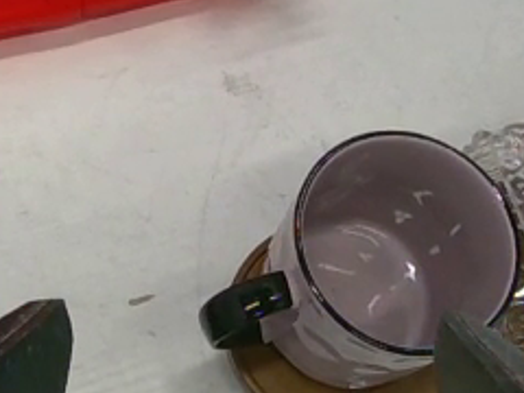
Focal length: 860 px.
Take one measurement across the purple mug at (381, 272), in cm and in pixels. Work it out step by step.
Actual size ≈ 11.0 cm
Edges: (304, 371), (470, 160)
Size in pixels = √((470 − 304)² + (371 − 160)²) = 268 px
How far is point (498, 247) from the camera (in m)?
0.34
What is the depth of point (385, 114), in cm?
47.2
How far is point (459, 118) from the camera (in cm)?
48.1
